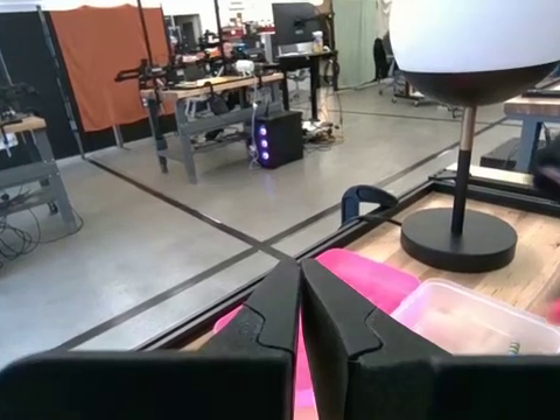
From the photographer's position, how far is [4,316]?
1921 millimetres

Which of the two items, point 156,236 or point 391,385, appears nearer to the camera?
point 391,385

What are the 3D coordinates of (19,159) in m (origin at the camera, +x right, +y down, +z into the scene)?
(-1.962, -0.382, 2.762)

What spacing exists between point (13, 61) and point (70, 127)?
2.639ft

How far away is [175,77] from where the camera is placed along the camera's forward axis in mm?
3484

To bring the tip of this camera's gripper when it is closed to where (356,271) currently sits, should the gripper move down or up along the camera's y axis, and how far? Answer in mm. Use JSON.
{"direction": "down", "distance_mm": 61}

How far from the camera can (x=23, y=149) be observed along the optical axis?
108.84 inches

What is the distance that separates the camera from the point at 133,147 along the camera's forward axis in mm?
5138

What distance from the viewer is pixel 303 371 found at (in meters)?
0.37

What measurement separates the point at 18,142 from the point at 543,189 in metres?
3.15

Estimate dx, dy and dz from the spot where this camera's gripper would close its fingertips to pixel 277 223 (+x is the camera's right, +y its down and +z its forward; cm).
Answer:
(-3.0, 7.5, 256.5)

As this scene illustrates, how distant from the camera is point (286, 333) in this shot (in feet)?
0.21

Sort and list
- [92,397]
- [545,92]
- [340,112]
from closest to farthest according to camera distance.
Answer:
[92,397] → [545,92] → [340,112]

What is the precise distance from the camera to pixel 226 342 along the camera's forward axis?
0.201 ft

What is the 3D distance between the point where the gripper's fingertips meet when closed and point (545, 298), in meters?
0.46

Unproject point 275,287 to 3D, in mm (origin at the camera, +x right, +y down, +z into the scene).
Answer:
(-1, 17, 84)

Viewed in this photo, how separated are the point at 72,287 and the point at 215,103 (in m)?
2.26

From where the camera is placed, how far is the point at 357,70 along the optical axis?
565.0 centimetres

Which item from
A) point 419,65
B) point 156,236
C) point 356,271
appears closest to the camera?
point 419,65

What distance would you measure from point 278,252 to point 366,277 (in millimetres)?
1812

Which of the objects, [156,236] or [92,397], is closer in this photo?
[92,397]

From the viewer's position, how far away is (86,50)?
3.80 m

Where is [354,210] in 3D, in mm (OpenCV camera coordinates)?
(134, 1, 692)

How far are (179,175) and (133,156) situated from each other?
1216 millimetres

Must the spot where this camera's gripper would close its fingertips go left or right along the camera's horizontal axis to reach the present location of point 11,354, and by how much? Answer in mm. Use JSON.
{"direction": "left", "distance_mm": 1226}

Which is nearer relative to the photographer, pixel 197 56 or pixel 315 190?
pixel 315 190

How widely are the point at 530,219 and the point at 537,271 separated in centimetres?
16.4
